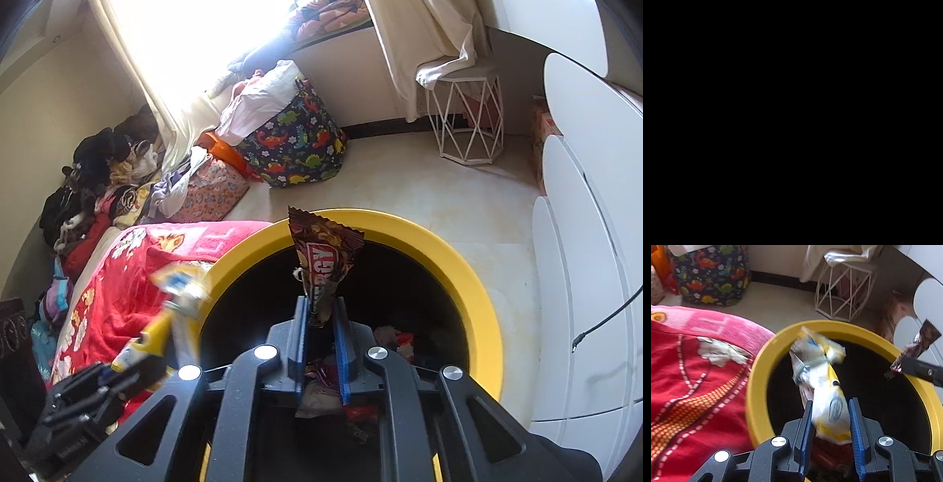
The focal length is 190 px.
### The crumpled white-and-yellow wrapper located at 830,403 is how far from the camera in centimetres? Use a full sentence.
Seen from the camera, the crumpled white-and-yellow wrapper located at 830,403 lies at a depth of 10.6 cm.

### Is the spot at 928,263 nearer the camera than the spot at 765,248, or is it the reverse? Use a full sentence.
Depth-wise, of the spot at 928,263 and the spot at 765,248, the nearer is the spot at 928,263.

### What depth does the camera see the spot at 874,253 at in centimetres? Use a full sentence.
The image puts the spot at 874,253 at a depth of 91.1 cm.

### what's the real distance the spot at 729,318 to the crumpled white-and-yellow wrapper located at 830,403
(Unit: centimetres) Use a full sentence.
From the spot at 729,318 to the crumpled white-and-yellow wrapper located at 830,403 it is 26.8 cm.

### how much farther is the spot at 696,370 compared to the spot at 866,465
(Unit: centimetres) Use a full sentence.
Along the viewing axis, the spot at 696,370 lies beyond the spot at 866,465 by 14.9 cm.

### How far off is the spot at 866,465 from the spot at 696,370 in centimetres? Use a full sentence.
distance from the spot at 696,370 to the spot at 866,465 is roughly 21.8 cm

